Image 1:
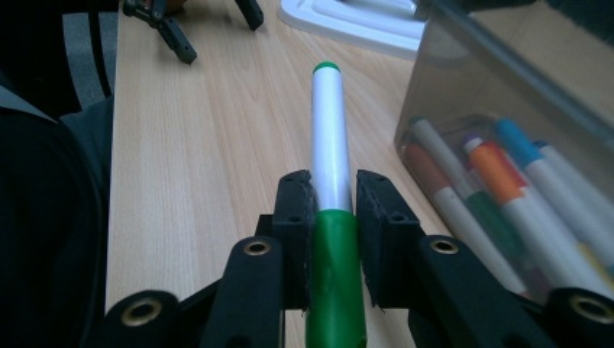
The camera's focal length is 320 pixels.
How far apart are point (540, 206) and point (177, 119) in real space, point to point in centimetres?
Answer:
26.9 centimeters
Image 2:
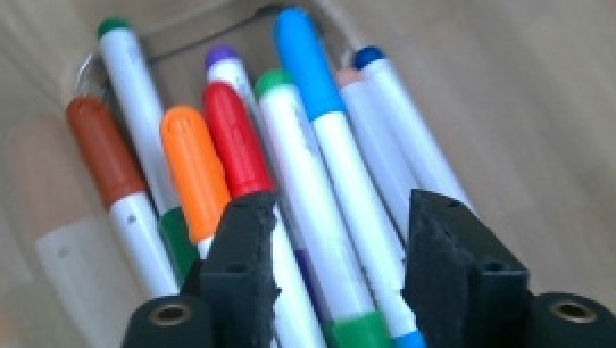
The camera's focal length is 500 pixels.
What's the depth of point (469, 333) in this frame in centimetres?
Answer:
7.2 centimeters
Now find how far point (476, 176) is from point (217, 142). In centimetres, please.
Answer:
11.5 centimeters
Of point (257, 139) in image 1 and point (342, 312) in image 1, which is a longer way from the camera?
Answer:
point (257, 139) in image 1
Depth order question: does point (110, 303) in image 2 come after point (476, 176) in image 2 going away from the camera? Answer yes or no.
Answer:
no
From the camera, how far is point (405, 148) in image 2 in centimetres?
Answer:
19.6 centimeters
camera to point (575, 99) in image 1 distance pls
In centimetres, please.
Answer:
12.5 centimeters
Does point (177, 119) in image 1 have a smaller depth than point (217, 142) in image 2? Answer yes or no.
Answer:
no
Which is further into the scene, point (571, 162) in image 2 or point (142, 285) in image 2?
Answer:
point (571, 162) in image 2
